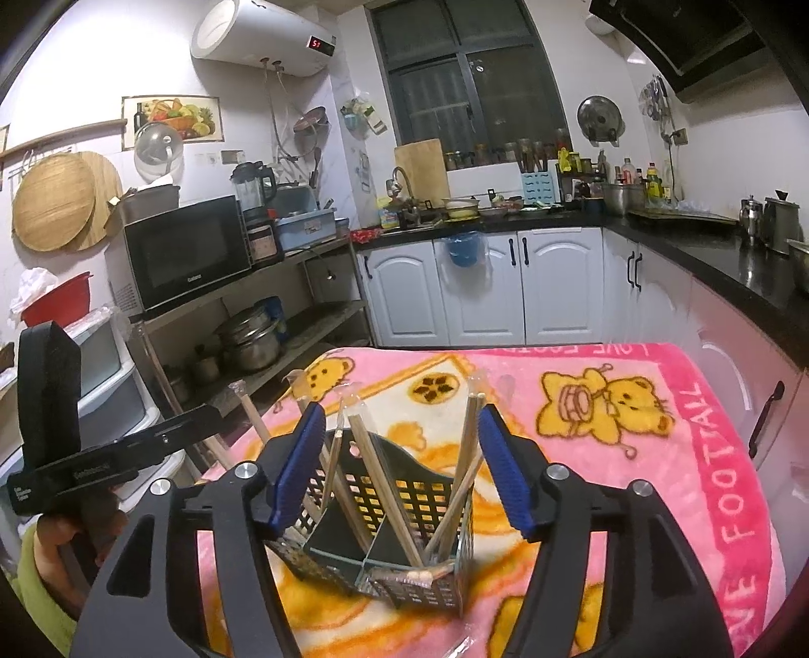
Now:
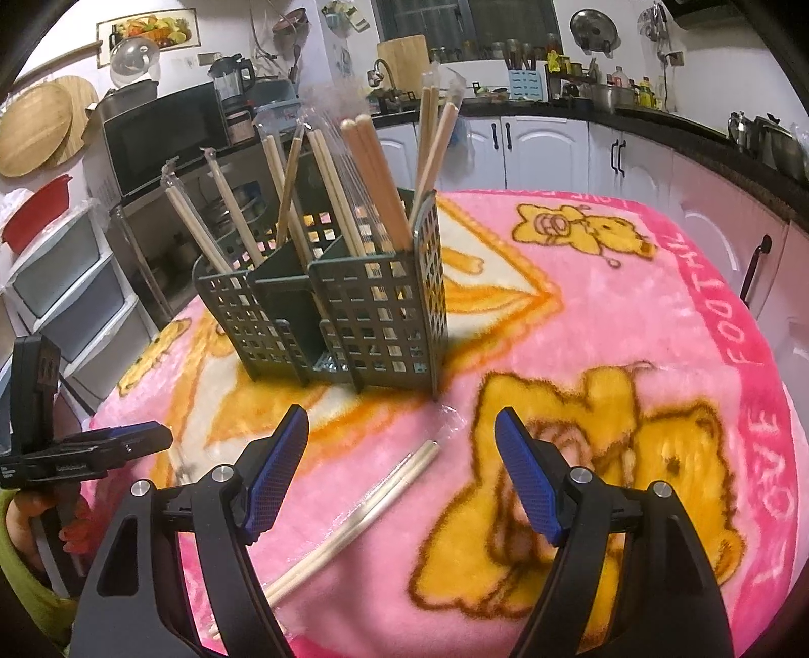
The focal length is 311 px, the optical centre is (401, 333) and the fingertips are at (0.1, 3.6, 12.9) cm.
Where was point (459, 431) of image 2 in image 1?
[478, 642]
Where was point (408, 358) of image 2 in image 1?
[438, 590]
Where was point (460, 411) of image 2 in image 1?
[479, 627]
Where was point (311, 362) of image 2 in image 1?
[354, 584]
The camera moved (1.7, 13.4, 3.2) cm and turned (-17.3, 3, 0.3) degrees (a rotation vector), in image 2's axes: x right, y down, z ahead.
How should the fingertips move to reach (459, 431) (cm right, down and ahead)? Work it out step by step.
Match in image 1: (478, 642)
Lens distortion: too large to triangulate
Estimated depth ≈ 18.9 cm
Right of the camera ≈ 3.7 cm
Down from the camera ≈ 6.3 cm
Offset = (right, down, depth) - fingertips = (3.7, 6.3, 18.9) - (0.1, 3.6, 12.9) = (3.6, 2.7, 6.0) cm
Is that point where the fingertips would close? no
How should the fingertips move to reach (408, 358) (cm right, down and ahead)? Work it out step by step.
Match in image 1: (438, 590)
Lens distortion: too large to triangulate
Estimated depth ≈ 19.7 cm
Right of the camera = (x - centre x) × depth / focal length = (408 - 401) × 19.7 / 311 = 0.4 cm
Down from the camera = (y - centre y) × depth / focal length = (358 - 333) × 19.7 / 311 = 1.6 cm
Offset = (right, down, depth) - fingertips = (0.4, 1.6, 19.7) - (0.1, 3.6, 12.9) = (0.3, -2.0, 6.8) cm
Is that point where the fingertips would close? no
